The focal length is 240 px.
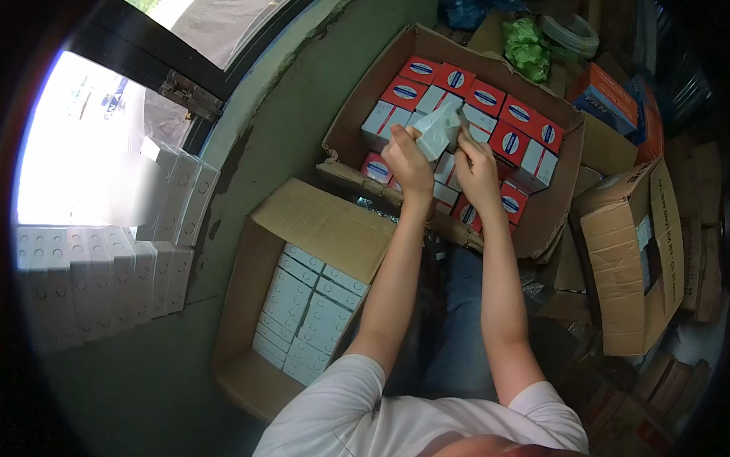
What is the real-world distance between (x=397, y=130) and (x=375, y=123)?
446mm

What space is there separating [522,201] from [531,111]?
0.34m

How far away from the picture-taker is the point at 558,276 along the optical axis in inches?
20.47

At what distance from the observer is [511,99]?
0.59 meters

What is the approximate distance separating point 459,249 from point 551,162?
0.45 metres

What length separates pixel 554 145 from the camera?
0.55 metres

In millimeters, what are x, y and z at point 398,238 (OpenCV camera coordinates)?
(48, 14, 335)

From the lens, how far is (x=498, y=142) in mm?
600

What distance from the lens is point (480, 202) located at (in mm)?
316

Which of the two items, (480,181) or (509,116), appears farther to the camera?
(509,116)

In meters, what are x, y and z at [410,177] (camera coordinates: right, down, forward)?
(0.059, -0.068, 0.304)

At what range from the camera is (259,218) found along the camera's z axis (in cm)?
44.3

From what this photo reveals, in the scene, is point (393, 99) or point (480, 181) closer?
point (480, 181)

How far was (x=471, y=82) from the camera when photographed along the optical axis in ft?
2.04

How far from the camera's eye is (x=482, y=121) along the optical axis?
0.61m

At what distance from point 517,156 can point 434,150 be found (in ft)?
1.52

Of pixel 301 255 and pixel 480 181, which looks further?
pixel 301 255

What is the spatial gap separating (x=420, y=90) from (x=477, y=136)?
23.7cm

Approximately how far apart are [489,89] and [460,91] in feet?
0.36

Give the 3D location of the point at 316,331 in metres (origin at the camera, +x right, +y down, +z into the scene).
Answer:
(-0.140, 0.288, 0.613)

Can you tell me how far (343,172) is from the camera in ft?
1.81
